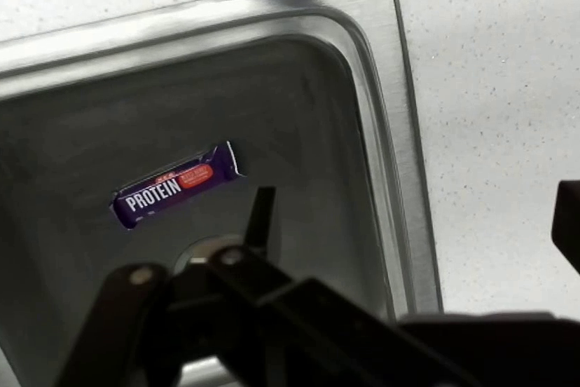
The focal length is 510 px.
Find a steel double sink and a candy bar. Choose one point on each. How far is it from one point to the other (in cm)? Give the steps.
Steel double sink: pixel (404, 178), depth: about 47.7 cm
Candy bar: pixel (176, 186), depth: about 56.4 cm
Offset in the image plane: about 23.6 cm
Depth offset = 56.4 - 47.7 = 8.7 cm
Straight-line distance = sqrt(offset in the image plane^2 + depth offset^2) = sqrt(23.6^2 + 8.7^2) = 25.2 cm
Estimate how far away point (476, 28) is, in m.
0.432
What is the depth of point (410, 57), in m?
0.430
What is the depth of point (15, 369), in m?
0.474
